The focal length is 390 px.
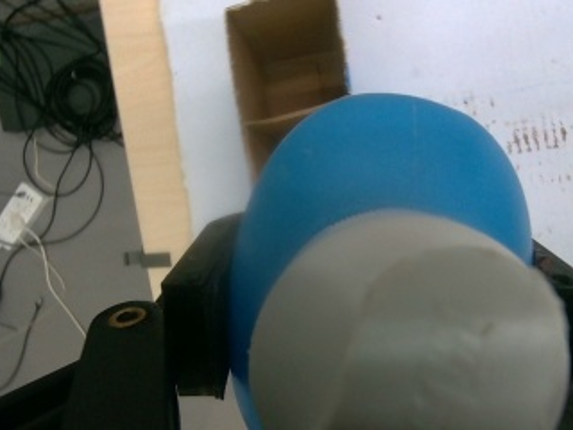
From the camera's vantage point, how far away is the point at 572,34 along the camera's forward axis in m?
0.44

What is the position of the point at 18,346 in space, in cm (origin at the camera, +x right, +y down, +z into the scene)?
(-90.7, 44.9, 139.0)

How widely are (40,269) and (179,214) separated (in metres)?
1.05

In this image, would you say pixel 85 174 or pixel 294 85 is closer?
pixel 294 85

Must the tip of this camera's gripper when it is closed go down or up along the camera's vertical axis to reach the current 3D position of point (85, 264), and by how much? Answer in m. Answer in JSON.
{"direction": "down", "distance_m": 0.154}

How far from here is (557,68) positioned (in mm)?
444

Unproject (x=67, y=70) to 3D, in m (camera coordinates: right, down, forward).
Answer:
(-0.663, -0.438, 1.231)

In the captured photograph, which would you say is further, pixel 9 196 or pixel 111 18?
pixel 9 196

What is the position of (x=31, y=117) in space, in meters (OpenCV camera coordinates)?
(-0.792, -0.304, 1.271)

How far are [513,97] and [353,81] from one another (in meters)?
0.20

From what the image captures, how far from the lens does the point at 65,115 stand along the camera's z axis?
1251 mm

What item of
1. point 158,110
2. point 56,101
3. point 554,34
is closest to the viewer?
point 554,34

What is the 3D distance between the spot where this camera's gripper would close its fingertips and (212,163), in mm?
440

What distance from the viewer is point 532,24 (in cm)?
44.4

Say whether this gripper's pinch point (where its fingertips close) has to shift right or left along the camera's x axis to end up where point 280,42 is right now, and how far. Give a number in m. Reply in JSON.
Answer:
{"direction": "left", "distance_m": 0.025}

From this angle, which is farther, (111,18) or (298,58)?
(111,18)

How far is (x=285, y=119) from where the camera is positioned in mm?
342

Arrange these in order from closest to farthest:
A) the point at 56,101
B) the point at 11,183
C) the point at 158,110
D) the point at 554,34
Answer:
the point at 554,34 < the point at 158,110 < the point at 56,101 < the point at 11,183

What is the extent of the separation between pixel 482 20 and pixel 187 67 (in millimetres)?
378

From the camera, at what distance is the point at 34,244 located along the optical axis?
52.88 inches

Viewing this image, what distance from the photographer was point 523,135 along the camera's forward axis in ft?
1.50

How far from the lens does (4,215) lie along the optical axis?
4.423ft

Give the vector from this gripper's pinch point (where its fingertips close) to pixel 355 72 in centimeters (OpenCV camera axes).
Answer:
(6.9, -18.7, 37.1)

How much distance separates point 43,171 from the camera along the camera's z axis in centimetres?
130.9

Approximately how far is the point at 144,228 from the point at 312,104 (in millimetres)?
294

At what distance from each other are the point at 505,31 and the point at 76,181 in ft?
4.16

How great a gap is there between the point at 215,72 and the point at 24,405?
0.51 meters
